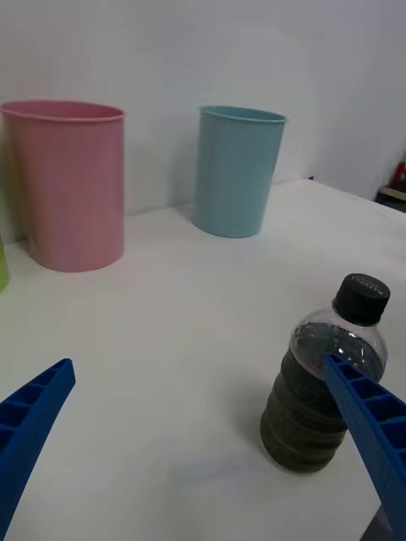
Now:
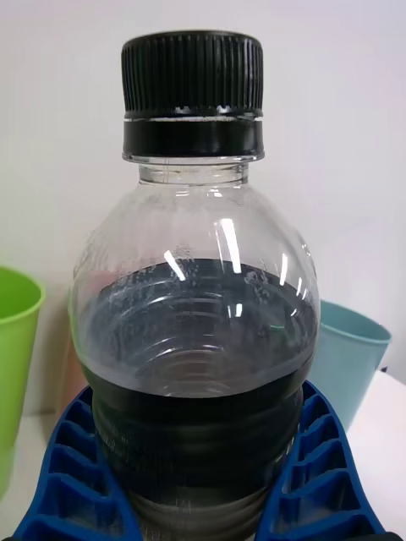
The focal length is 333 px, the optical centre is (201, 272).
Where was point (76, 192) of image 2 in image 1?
out of view
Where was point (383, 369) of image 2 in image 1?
[310, 178]
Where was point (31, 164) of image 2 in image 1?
out of view
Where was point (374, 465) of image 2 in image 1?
[289, 231]
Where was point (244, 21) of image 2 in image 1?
out of view
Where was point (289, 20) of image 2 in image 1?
out of view
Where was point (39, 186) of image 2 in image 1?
out of view
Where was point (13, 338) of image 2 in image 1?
out of view
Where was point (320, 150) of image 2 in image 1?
out of view
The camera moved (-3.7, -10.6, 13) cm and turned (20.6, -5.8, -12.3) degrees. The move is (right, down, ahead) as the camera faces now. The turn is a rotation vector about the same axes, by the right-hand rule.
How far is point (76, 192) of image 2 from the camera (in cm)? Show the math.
In image 1: out of view, so can't triangulate
Estimated depth ~ 40.0 cm
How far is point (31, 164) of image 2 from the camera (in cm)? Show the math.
In image 1: out of view, so can't triangulate
Estimated depth ~ 36.9 cm
